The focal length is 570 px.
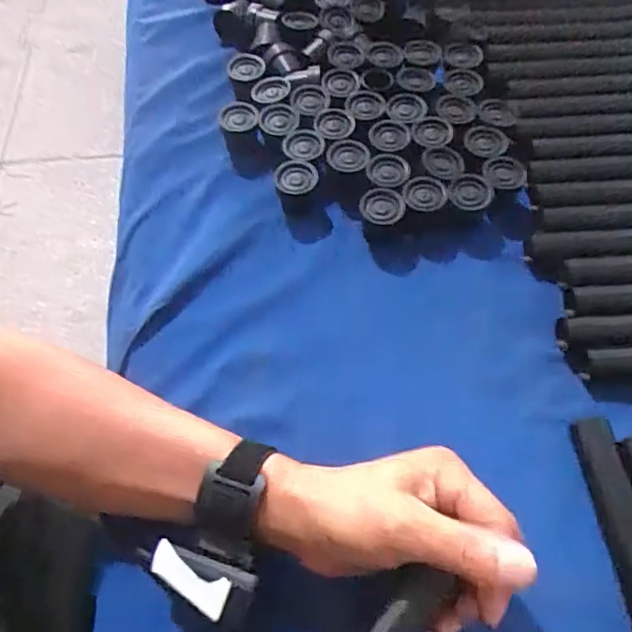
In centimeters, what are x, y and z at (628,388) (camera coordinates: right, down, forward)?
(21.6, 5.0, 39.5)

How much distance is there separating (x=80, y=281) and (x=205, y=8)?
0.95 m

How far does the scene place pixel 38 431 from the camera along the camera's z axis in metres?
0.34

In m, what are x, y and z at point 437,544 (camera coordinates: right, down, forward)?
(0.056, 0.106, 0.264)

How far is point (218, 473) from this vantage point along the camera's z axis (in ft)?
1.03

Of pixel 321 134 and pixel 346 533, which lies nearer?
pixel 346 533

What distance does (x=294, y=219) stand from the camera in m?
0.47

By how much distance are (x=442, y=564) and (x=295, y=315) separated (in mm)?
223

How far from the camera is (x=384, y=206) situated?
1.466 feet

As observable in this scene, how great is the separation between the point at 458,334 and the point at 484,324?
0.069 feet

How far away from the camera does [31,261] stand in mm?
1390

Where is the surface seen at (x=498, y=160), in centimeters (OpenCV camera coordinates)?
(15.0, -12.8, 47.0)

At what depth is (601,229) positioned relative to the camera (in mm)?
453

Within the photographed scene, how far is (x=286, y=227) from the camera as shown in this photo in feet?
1.55

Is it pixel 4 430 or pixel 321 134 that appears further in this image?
pixel 321 134

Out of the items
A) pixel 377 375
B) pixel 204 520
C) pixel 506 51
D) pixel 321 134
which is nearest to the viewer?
pixel 204 520

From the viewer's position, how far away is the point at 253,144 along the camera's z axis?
0.50 meters

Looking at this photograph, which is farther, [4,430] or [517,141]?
[517,141]

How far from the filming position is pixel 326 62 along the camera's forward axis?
0.52 metres

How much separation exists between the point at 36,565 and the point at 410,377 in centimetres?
31.4

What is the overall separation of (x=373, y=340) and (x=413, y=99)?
221mm

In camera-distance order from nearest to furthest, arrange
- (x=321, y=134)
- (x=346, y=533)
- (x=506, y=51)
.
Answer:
(x=346, y=533) → (x=321, y=134) → (x=506, y=51)

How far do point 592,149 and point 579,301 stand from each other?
15.3 cm
